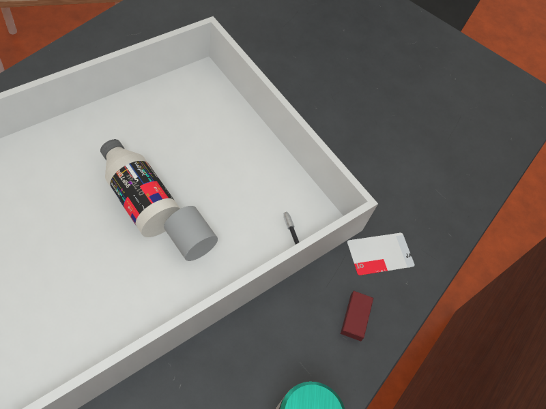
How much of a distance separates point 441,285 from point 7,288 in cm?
56.3

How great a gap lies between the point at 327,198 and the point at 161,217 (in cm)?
24.7

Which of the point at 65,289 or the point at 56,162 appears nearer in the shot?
the point at 65,289

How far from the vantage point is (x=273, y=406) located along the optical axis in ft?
2.13

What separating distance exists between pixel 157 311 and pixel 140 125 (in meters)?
0.29

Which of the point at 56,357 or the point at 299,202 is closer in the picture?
the point at 56,357

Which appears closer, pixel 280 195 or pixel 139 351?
pixel 139 351

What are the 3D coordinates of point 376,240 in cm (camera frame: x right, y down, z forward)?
(14.7, 5.2, 78.6)

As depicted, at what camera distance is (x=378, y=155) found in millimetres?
868

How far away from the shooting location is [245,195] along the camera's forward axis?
791 mm

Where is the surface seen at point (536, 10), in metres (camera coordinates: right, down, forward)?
(1.195, -0.879, 2.508)

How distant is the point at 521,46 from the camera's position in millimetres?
2362

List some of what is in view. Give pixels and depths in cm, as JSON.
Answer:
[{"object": "plug", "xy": [291, 226], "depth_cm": 76.6}, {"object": "card", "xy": [380, 253], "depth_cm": 77.6}, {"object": "block", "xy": [357, 315], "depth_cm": 70.7}, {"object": "cylinder", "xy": [190, 233], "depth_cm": 69.3}]

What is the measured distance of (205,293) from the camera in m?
0.71

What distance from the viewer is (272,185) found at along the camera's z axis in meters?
0.81

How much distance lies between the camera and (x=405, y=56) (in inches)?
39.18

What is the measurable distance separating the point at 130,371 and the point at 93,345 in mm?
59

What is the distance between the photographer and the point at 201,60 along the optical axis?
2.999 feet
